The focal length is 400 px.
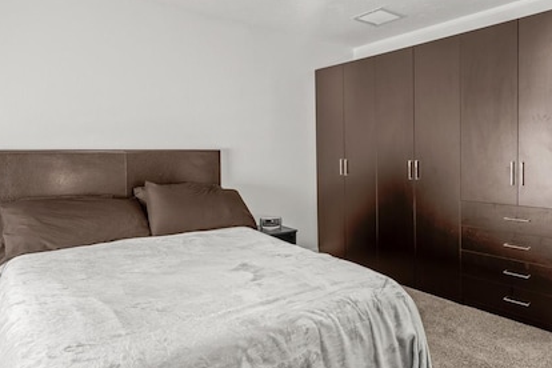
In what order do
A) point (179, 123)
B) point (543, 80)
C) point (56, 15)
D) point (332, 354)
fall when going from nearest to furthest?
1. point (332, 354)
2. point (543, 80)
3. point (56, 15)
4. point (179, 123)

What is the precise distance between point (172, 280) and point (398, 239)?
88.0 inches

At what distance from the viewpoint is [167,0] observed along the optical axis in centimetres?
317

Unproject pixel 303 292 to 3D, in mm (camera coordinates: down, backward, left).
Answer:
(434, -1629, -117)

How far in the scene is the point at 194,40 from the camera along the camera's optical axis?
3.44 metres

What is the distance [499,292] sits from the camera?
2.75 m

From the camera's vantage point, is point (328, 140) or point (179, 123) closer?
point (179, 123)

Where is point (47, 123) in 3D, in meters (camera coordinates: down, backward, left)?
(-0.44, -2.89, 1.59)

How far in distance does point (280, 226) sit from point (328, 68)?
169cm

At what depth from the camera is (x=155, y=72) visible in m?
3.28

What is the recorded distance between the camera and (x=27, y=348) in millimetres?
1254

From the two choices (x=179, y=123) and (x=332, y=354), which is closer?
(x=332, y=354)

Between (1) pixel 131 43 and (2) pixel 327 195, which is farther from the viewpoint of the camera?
(2) pixel 327 195

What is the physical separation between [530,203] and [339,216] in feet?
6.08

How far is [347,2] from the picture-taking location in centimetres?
308

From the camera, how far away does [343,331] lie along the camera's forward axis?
1.51 m

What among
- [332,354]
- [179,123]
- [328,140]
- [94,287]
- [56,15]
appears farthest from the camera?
[328,140]

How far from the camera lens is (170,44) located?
10.9 ft

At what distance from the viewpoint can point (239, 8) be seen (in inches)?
130

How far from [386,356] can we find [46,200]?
7.42ft

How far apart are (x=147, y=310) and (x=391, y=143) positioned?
2605 mm

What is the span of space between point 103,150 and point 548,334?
3333mm

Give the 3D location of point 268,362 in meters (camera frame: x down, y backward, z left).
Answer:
(0.57, -1.34, 0.02)
